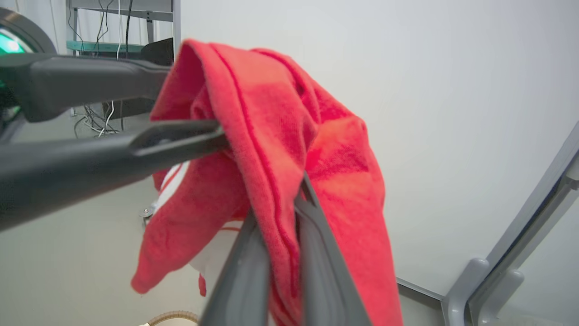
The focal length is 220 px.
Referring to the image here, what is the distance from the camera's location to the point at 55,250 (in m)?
0.634

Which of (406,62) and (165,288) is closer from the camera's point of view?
(406,62)

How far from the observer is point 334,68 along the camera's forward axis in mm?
514

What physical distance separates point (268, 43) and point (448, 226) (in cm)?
64.0

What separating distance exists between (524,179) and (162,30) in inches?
86.91

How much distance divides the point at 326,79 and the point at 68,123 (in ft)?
5.756

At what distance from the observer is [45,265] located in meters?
0.585

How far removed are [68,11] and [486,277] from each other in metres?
2.270

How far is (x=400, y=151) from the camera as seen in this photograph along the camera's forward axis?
0.518 metres

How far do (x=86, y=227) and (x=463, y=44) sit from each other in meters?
1.160

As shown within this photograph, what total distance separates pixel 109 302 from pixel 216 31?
0.762m

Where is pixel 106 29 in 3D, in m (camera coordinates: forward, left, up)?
(1.427, 1.220, 0.901)

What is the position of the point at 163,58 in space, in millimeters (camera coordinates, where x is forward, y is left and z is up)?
(1390, 787, 668)

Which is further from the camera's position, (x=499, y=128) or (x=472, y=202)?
(x=472, y=202)

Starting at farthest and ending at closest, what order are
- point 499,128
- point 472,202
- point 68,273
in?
point 68,273 > point 472,202 > point 499,128

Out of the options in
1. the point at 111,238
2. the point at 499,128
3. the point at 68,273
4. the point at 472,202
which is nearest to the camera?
the point at 499,128

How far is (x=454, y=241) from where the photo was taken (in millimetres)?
536

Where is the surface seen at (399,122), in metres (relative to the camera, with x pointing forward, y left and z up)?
(0.497, -0.254, 0.092)

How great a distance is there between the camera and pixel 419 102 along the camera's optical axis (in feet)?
1.533

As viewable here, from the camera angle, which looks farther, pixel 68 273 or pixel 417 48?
pixel 68 273

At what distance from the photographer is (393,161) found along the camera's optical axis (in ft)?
1.741

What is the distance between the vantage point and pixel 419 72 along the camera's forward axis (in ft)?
1.473

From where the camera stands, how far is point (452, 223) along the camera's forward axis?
523mm
